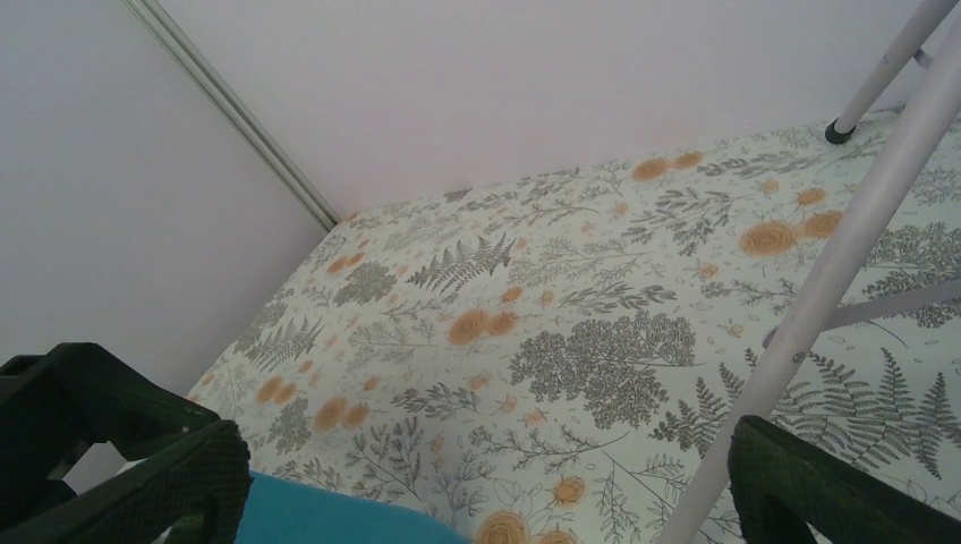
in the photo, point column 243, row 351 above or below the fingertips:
above
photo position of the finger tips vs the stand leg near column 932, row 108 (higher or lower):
lower
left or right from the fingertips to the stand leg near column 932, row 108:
right
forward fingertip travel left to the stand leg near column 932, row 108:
0.089 m
